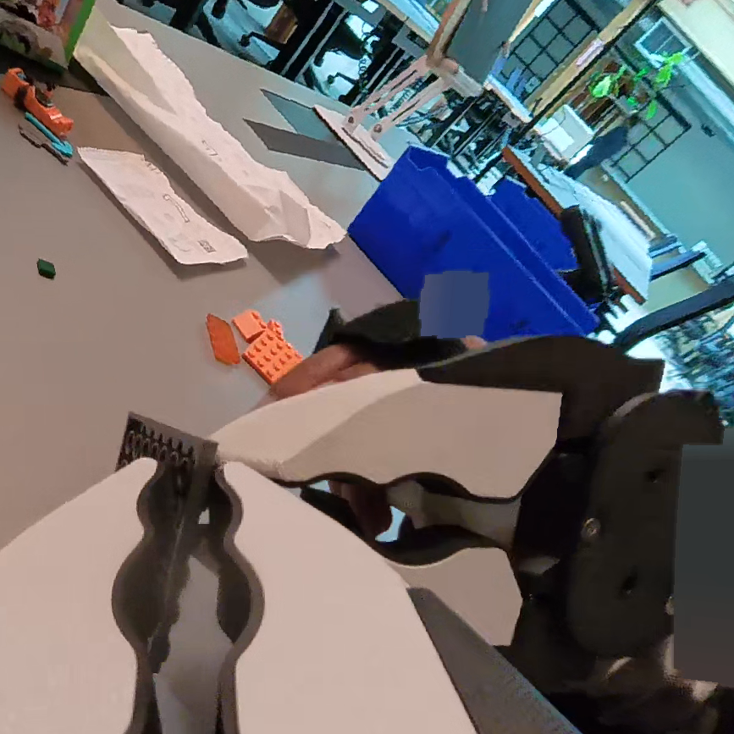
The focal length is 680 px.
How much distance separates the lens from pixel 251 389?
39.3cm

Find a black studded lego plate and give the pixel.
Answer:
(162, 444)

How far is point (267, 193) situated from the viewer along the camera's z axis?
53.1 cm

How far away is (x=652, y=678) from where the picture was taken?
0.350 metres

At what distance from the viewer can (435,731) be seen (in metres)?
0.071

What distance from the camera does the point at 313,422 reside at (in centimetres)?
15.2

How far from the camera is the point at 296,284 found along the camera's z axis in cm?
55.8
